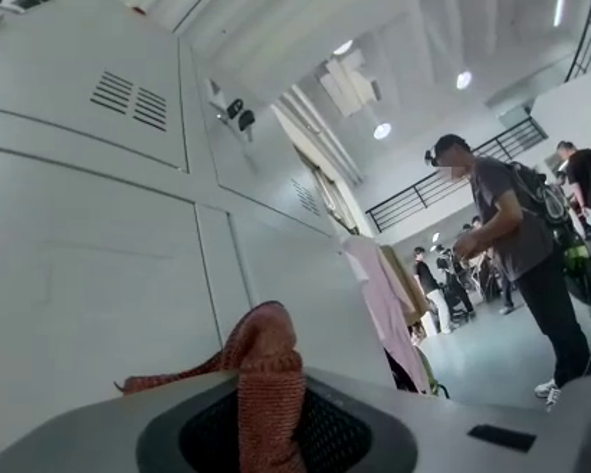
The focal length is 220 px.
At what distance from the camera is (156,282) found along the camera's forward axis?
0.091 m

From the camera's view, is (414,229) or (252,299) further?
(414,229)

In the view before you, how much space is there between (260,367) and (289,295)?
0.331 ft

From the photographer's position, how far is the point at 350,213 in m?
4.751

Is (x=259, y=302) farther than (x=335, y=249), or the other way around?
(x=335, y=249)

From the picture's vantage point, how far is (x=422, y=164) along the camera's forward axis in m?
5.039

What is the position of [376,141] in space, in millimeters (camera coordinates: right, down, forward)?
(1933, -2269, 5006)

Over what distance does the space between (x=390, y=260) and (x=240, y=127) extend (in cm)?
146.6

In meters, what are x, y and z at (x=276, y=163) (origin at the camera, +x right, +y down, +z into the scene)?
(-0.029, -0.120, 0.349)

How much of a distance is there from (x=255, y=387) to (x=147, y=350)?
0.049 m

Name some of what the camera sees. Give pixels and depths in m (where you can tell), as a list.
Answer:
- door (3, 315)
- cloth (266, 393): 0.072 m

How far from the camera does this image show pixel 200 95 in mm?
255

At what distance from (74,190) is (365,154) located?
5.820 meters

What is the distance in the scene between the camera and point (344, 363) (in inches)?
7.82

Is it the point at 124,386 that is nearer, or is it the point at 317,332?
the point at 124,386

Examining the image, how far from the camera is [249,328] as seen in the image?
0.318 ft

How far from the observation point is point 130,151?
0.380 ft

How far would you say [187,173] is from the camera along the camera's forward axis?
15.4cm
